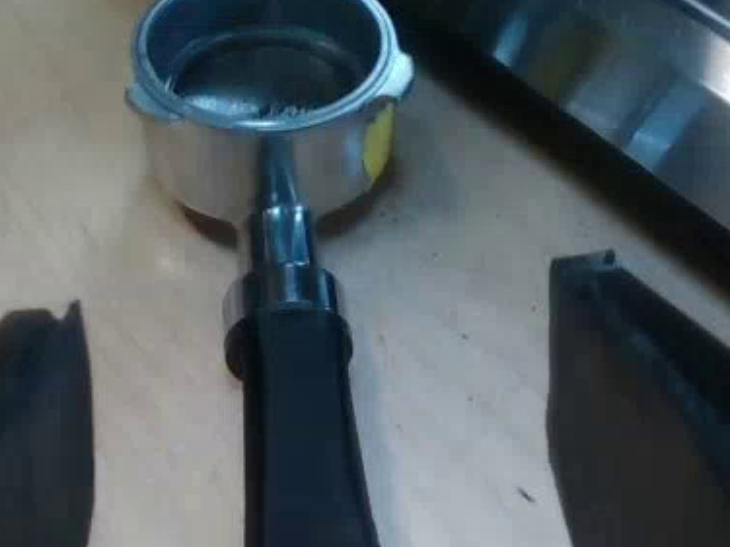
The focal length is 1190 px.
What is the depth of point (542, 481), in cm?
24.1
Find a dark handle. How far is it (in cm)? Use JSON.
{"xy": [306, 499], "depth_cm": 20.8}
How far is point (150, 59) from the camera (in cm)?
26.8
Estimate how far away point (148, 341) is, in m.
0.257
